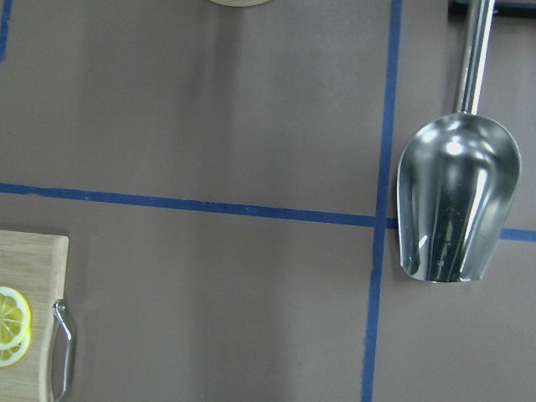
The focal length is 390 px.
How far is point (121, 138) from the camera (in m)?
0.390
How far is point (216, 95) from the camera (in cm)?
38.4
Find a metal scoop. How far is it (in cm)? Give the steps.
Location: (461, 163)
Opposite edges: (419, 129), (520, 157)
Span in the image = sqrt((520 - 419)**2 + (157 - 129)**2) = 105 px
True span ~ 8.3 cm
Depth = focal length * true span / span in the image = 390 * 8.3 / 105 = 30.8 cm
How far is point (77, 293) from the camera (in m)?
0.385
